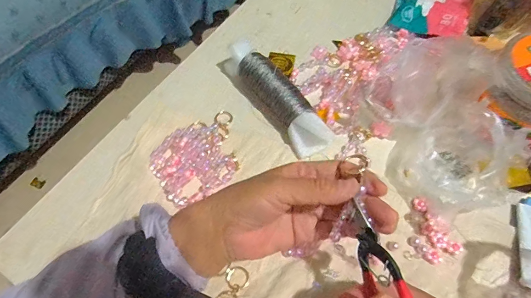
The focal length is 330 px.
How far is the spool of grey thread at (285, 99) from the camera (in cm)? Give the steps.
Edge pixels: (231, 44), (320, 151)
Physical size ≈ 17.5 cm
Size in pixels = √((320 - 231)² + (151 - 44)²) = 139 px
Distance from the camera = focal length × physical size / size in pixels = 330 × 17.5 / 139 = 41.5 cm
